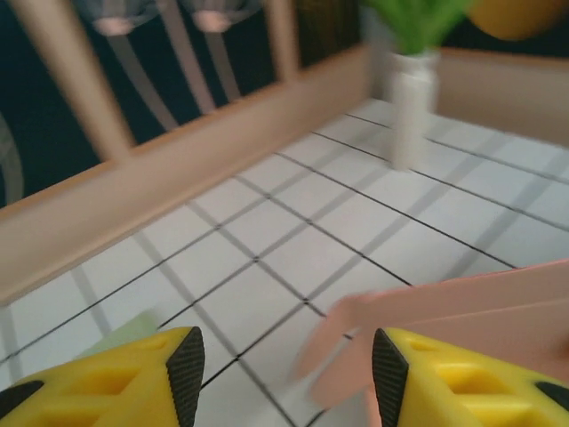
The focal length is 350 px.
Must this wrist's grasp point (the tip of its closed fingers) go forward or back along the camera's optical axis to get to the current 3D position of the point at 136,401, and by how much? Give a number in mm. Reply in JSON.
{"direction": "back", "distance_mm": 36}

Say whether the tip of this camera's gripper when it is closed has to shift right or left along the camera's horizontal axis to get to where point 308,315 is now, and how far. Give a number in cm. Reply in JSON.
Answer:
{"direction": "right", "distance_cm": 2.8}

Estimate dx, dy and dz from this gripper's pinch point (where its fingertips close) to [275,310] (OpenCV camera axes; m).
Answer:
(-0.010, 0.077, 0.320)

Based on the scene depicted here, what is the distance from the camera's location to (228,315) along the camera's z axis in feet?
1.372

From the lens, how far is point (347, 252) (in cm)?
46.5

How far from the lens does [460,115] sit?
0.725 m

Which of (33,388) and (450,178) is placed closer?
(33,388)

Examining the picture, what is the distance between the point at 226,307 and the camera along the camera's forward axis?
42.6cm

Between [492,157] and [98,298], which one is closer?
[98,298]

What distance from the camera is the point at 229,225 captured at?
1.790 feet

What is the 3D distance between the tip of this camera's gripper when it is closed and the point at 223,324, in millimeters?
336

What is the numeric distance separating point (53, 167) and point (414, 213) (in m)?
0.515

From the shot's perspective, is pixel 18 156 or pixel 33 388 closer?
pixel 33 388

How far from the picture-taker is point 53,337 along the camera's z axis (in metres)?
0.432

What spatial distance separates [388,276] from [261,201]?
244mm

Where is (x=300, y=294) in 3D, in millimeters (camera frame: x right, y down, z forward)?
(22, 95, 426)

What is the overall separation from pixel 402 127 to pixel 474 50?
279 millimetres

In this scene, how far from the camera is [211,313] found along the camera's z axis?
42.3cm

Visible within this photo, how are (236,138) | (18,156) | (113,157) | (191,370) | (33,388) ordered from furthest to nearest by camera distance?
(236,138)
(113,157)
(18,156)
(191,370)
(33,388)

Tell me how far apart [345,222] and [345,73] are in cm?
42.2

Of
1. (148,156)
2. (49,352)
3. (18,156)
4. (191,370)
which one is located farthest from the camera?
(148,156)

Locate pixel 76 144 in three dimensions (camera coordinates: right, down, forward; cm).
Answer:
(-29.4, -10.1, 49.6)

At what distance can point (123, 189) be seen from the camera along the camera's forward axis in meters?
0.565

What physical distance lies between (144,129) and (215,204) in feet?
0.531

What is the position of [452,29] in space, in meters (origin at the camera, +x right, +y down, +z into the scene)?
(0.325, -0.356, 0.669)

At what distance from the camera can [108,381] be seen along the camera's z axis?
0.235ft

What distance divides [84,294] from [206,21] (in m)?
0.442
